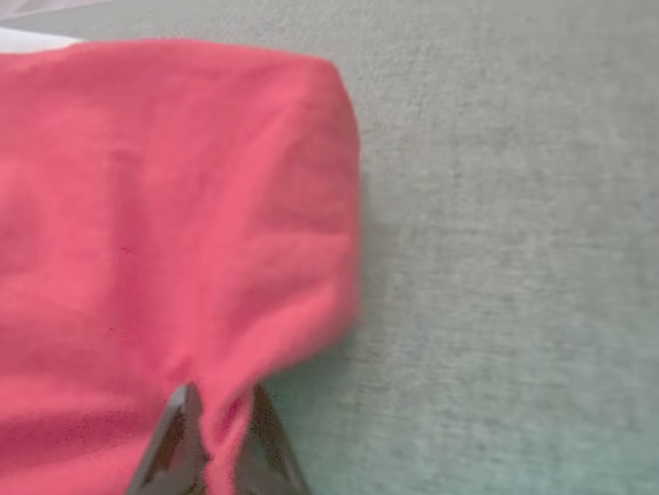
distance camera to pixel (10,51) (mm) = 138
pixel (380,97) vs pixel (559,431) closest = pixel (559,431)
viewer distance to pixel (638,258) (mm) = 116
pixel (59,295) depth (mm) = 101
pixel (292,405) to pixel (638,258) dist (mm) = 68
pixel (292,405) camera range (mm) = 99
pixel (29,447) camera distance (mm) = 84
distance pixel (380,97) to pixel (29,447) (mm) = 126
